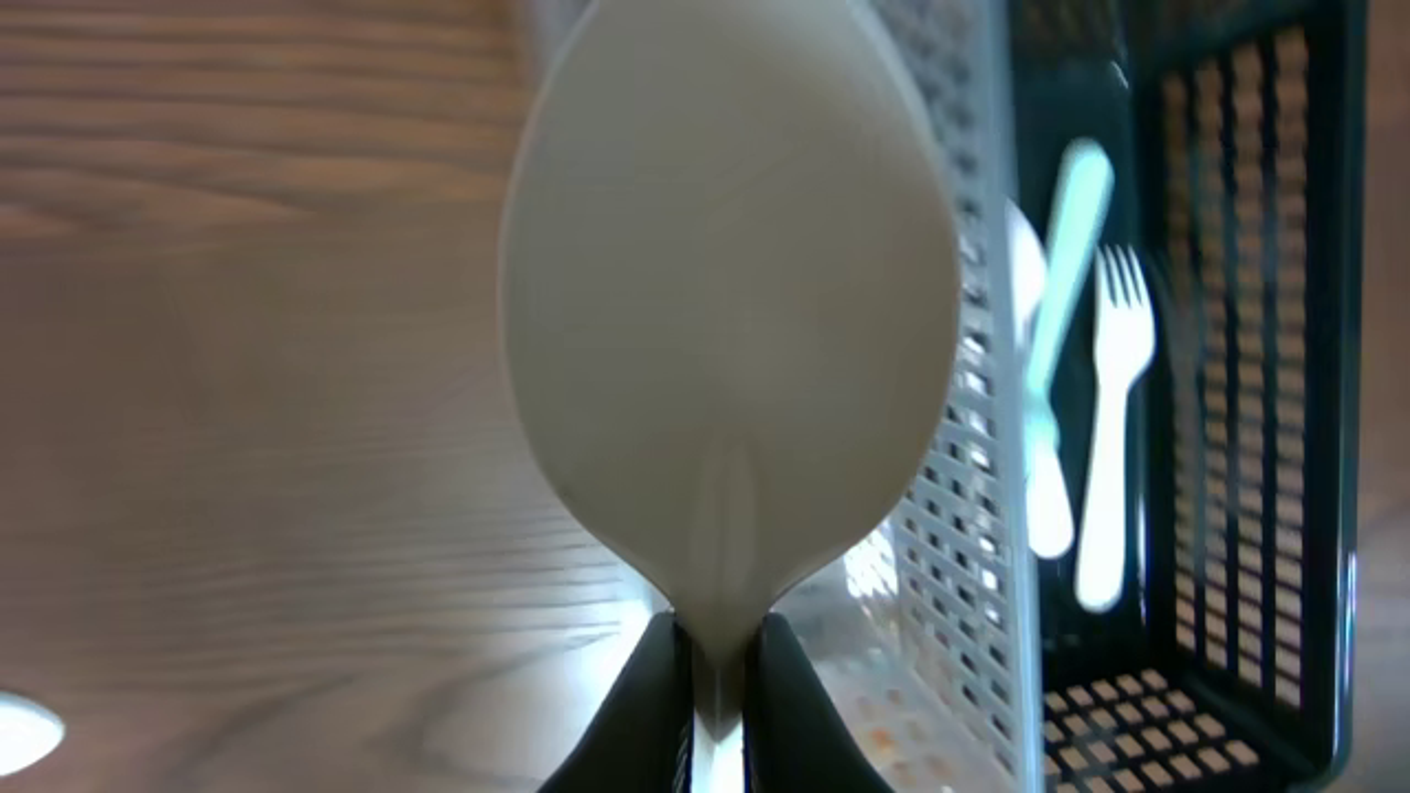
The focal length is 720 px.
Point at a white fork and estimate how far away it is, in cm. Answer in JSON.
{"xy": [1124, 298], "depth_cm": 29.9}
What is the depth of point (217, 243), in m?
0.258
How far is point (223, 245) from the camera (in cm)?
25.8
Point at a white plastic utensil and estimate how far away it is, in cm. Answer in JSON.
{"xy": [1085, 177], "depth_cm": 29.0}
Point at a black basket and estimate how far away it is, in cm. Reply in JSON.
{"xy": [1197, 679], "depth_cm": 31.2}
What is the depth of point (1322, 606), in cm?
25.7
